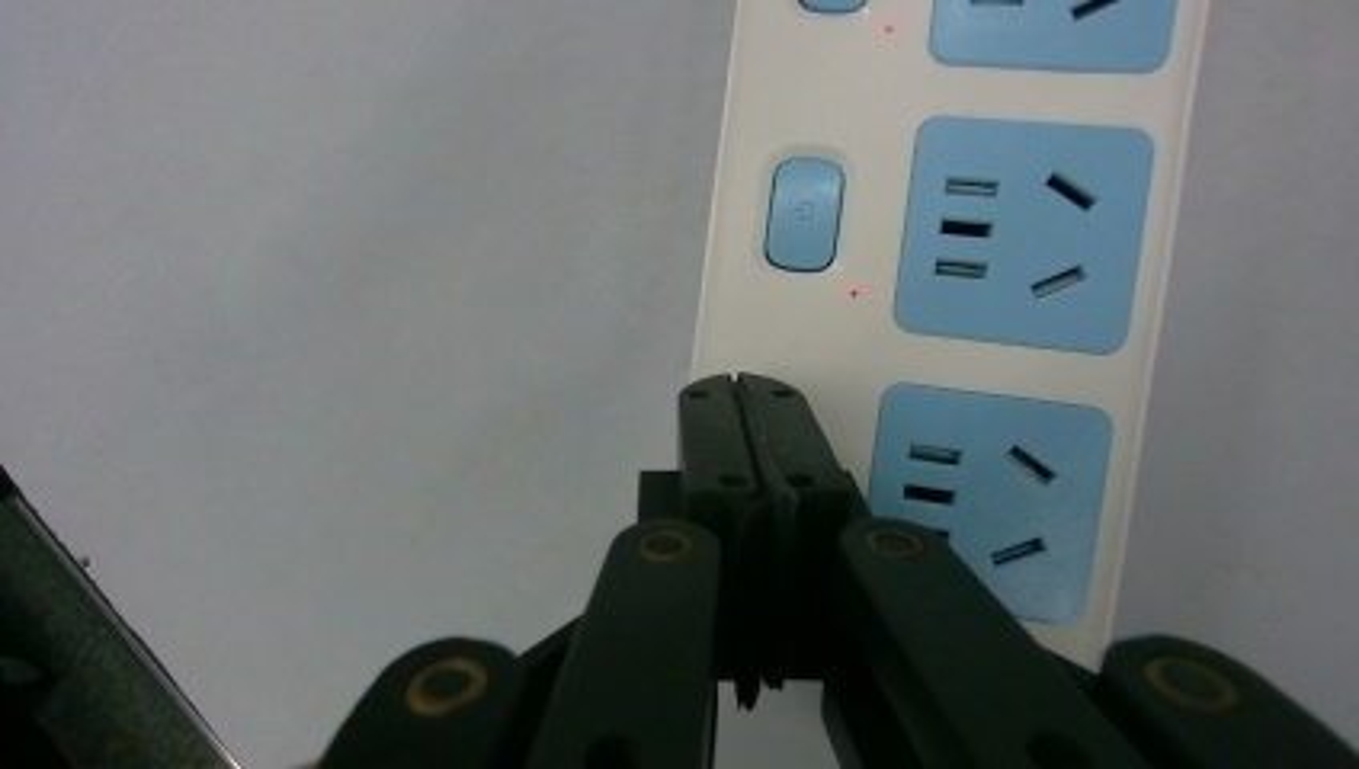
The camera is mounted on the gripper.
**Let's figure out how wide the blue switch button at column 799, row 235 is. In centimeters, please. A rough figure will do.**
1cm

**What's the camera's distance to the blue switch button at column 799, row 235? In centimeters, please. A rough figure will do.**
11cm

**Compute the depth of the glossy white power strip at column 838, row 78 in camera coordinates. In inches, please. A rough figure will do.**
4in

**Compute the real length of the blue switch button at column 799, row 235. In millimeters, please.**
19mm

